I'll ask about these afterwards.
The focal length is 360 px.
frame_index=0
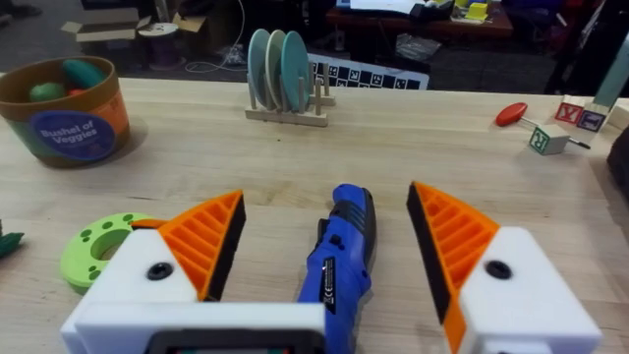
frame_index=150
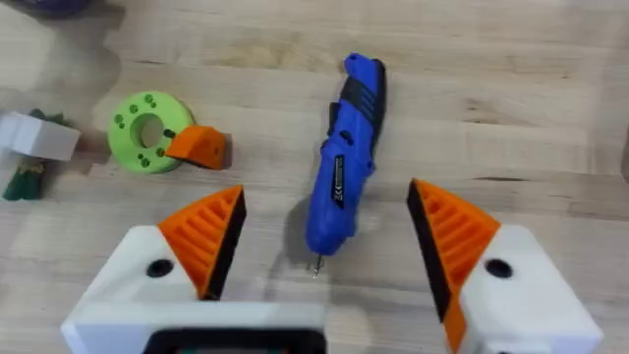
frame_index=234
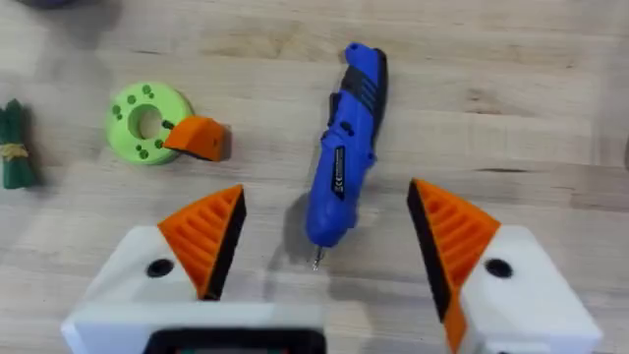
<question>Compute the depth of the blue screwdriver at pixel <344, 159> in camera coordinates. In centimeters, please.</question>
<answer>It's 33.9 centimetres away.</answer>
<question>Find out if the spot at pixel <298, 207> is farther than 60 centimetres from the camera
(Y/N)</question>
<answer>N</answer>
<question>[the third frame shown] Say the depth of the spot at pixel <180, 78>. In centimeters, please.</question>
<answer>Roughly 40.0 centimetres from the viewpoint.</answer>
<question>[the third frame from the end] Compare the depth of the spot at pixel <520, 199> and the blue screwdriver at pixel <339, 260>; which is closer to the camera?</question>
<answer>That would be the blue screwdriver at pixel <339, 260>.</answer>
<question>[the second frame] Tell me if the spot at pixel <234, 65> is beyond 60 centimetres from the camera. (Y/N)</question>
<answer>N</answer>
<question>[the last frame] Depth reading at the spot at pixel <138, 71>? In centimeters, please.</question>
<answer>Around 40.4 centimetres.</answer>
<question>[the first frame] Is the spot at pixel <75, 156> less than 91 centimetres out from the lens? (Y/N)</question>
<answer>Y</answer>
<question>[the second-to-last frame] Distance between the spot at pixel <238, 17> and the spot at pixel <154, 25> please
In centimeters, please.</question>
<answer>roughly 9.9 centimetres</answer>
